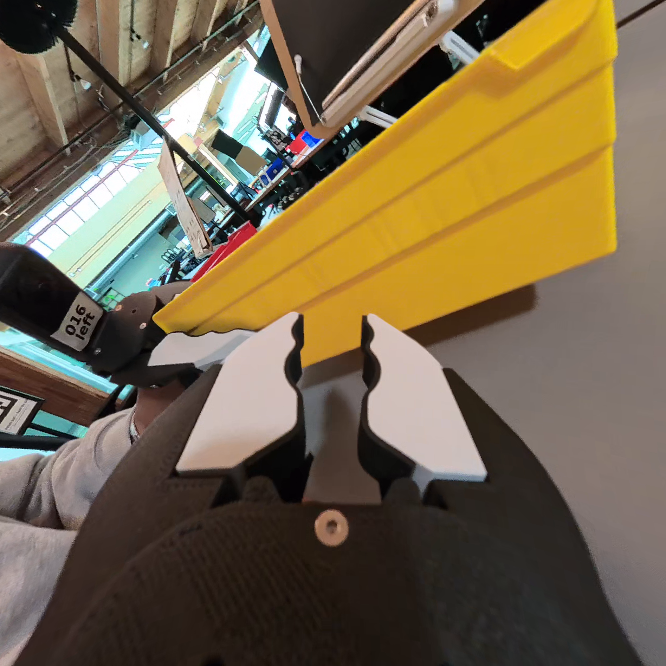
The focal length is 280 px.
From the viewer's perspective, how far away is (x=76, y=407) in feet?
5.169

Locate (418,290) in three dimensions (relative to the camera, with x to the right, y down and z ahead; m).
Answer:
(0.049, -0.024, 0.162)

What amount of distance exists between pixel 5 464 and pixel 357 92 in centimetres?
63.0

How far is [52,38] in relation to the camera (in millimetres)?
1309

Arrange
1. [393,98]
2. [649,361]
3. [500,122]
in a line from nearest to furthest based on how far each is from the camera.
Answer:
1. [500,122]
2. [649,361]
3. [393,98]

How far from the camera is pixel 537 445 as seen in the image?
0.439 ft

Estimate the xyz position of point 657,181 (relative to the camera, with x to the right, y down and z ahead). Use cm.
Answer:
(19.7, -9.2, 17.0)

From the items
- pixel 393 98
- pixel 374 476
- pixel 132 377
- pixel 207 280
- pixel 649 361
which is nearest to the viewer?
pixel 374 476

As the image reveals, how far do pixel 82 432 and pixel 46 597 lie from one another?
271.4 centimetres

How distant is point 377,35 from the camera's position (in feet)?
1.064

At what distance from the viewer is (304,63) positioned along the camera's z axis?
1.359ft

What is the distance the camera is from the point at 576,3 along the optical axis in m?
0.083

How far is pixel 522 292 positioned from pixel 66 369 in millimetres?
6472

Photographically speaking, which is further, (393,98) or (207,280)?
(393,98)

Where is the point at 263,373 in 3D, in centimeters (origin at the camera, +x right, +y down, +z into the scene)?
(-2.2, 1.3, 9.1)

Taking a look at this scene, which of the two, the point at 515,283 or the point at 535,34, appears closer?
the point at 535,34

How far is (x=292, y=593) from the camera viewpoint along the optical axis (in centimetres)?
4.3

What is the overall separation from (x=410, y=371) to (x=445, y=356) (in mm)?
119

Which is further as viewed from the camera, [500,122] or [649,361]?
[649,361]

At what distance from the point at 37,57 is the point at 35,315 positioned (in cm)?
518.9

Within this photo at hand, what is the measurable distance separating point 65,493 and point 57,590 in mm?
398

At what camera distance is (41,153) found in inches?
186.07

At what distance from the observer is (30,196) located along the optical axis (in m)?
4.645
